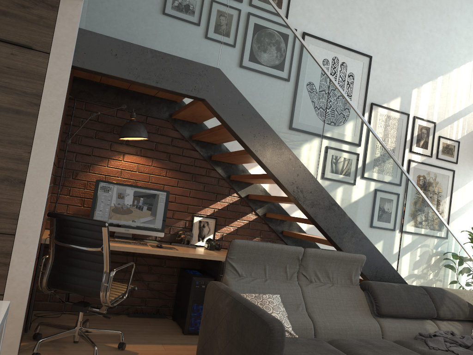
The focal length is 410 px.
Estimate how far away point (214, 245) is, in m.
4.208
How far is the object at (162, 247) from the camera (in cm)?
382.4
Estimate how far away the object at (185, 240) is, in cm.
418.4
